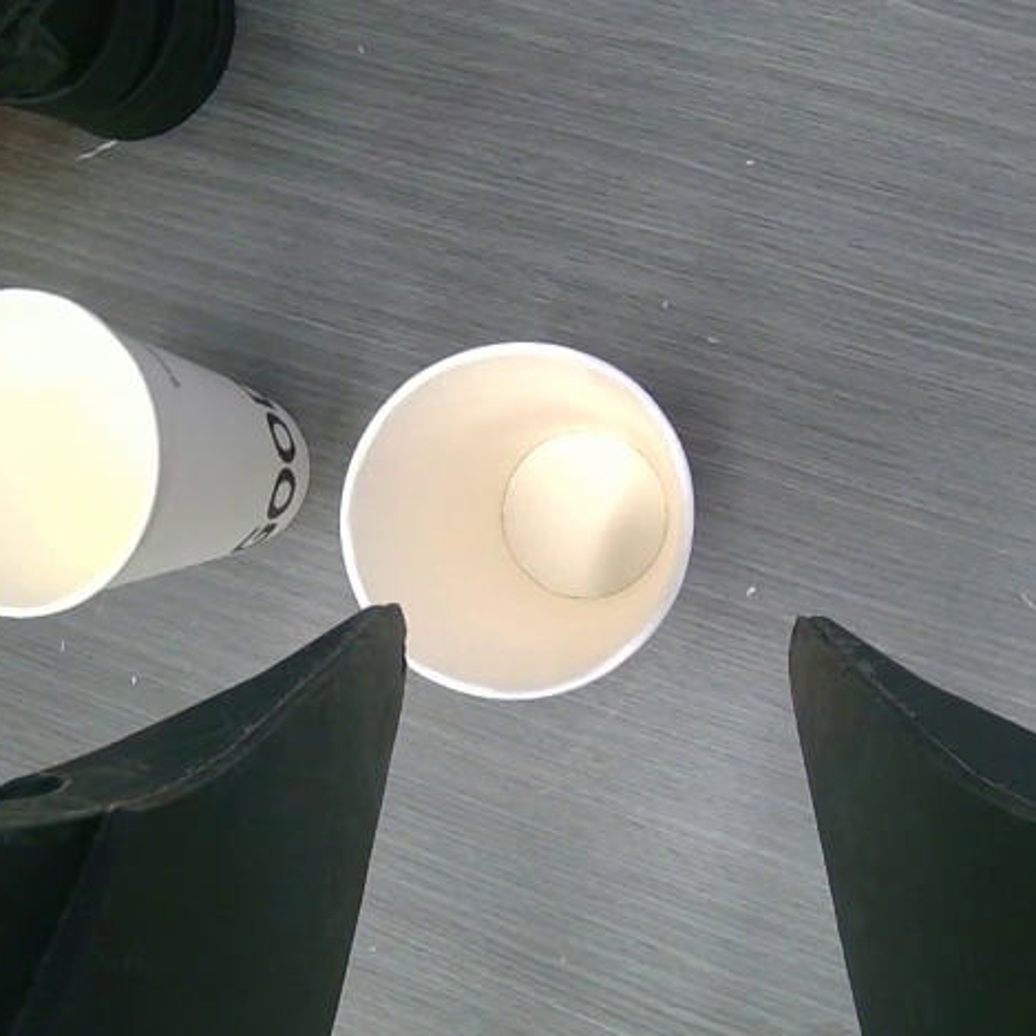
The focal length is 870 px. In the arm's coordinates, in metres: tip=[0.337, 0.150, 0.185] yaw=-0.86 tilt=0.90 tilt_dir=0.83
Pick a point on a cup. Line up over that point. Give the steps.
Cup: at (78, 462)
Where the gripper would land: (639, 604)
Offset right in the image: about -0.182 m
Offset up in the image: about 0.040 m
Image right, in the arm's axes = (cos(yaw), sin(yaw)) = (cos(-0.86), sin(-0.86)) = (0.652, -0.758)
Image up, in the arm's axes = (-sin(yaw), cos(yaw)) = (0.758, 0.652)
Move = offset right * image right + offset up * image up = -0.182 * (0.652, -0.758) + 0.040 * (0.758, 0.652) = (-0.088, 0.164) m
Target = tip + move = (0.337, 0.150) + (-0.088, 0.164) = (0.249, 0.314) m
Distance to move = sqrt((-0.088)^2 + 0.164^2) = 0.186 m
Lined up before the move (within 0.02 m)? 0.186 >= 0.02, so no
